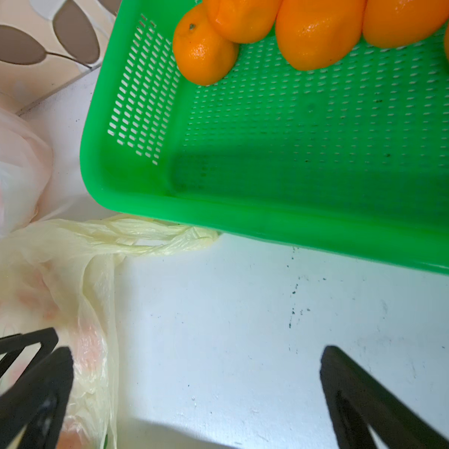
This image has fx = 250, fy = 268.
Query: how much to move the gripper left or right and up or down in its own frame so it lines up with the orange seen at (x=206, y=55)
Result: Right: 1 cm, then up: 11 cm.
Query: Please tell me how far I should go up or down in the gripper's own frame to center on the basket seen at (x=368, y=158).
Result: Up: 4 cm.
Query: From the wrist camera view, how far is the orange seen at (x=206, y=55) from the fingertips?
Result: 27 cm.
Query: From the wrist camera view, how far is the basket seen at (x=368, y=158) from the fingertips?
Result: 21 cm.
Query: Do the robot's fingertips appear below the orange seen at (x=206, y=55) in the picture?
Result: Yes.
